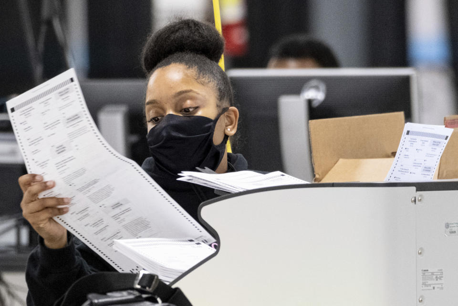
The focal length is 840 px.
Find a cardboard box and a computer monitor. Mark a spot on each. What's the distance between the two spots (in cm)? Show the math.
Cardboard box: pixel (355, 146), depth ≈ 177.2 cm
Computer monitor: pixel (318, 98), depth ≈ 219.6 cm
Offset in the image plane ≈ 13.4 cm
Depth offset = 219.6 − 177.2 = 42.4 cm
Straight-line distance = √(offset in the image plane² + depth offset²) = √(13.4² + 42.4²) = 44.5 cm
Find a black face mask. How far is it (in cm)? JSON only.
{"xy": [185, 143], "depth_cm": 168.2}
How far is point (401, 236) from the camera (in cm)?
131.2
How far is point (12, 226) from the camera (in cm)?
304.7
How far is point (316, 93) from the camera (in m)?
2.202
